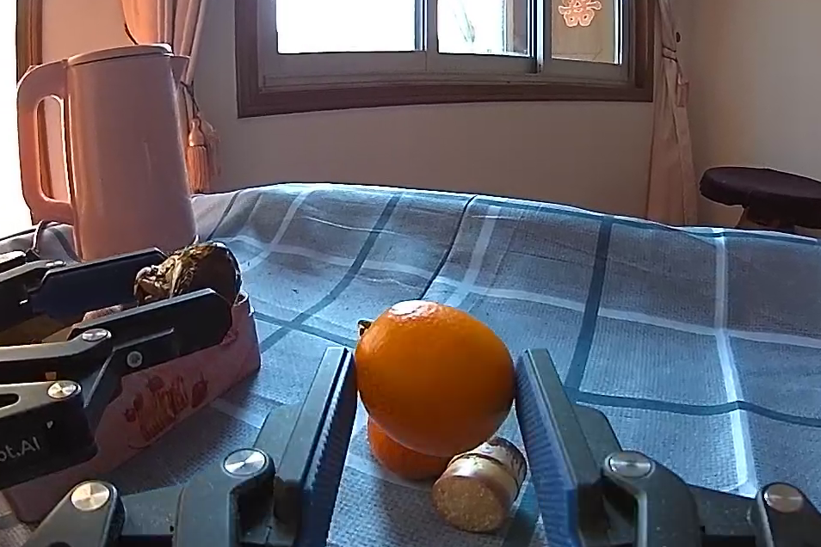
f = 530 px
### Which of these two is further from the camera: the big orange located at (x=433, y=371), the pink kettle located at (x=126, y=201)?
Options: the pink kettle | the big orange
the pink kettle

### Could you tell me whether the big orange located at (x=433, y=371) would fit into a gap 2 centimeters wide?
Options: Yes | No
No

